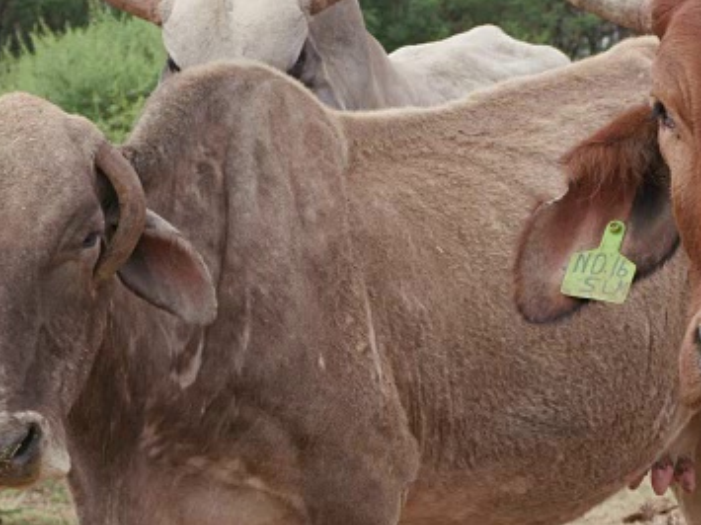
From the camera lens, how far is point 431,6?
27993mm

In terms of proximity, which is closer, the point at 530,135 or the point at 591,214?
the point at 591,214

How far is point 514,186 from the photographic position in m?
5.99

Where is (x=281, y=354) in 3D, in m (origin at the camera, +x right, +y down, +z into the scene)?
(-0.19, 0.25, 5.05)

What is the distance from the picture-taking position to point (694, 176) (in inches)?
147

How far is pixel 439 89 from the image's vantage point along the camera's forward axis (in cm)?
1002

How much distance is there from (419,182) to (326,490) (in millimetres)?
1172

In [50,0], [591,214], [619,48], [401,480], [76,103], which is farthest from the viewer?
[50,0]

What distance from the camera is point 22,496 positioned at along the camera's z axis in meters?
10.00

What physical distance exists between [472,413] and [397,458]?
37 centimetres

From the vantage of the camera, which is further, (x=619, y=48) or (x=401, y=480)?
(x=619, y=48)

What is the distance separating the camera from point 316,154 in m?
5.44

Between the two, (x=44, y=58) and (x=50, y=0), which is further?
(x=50, y=0)

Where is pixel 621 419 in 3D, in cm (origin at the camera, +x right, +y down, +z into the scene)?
(88, 51, 592)

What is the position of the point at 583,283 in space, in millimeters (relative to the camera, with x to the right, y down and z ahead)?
(562, 50, 4401)

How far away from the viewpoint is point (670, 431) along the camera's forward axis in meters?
6.19

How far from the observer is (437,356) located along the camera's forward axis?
550 centimetres

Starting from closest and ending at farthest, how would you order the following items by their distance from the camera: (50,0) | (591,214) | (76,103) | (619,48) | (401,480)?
(591,214), (401,480), (619,48), (76,103), (50,0)

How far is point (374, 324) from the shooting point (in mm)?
5356

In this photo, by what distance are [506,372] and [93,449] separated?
134cm

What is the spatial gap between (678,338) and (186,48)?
2.82 metres

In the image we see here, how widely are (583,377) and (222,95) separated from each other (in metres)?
1.47

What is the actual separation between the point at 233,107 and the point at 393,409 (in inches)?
39.1
